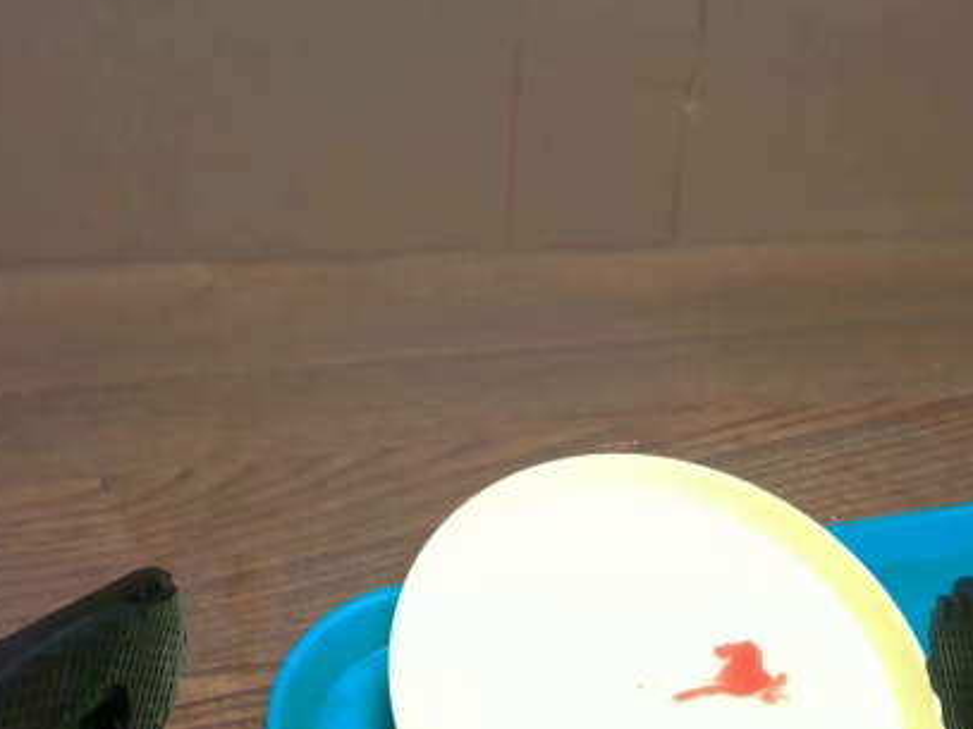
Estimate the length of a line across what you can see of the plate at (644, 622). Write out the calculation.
Real size ≈ 18.4 cm
Edge pixels: (398, 609), (895, 609)
Apparent size = 895 - 398 = 497 px
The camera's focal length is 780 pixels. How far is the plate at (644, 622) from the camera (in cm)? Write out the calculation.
Depth = focal length × real size / apparent size = 780 × 18.4 / 497 = 28.9 cm
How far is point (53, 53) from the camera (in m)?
0.505
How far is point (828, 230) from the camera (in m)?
0.730
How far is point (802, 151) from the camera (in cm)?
68.4
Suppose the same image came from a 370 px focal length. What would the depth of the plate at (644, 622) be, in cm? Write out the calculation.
Depth = focal length × real size / apparent size = 370 × 18.4 / 497 = 13.7 cm
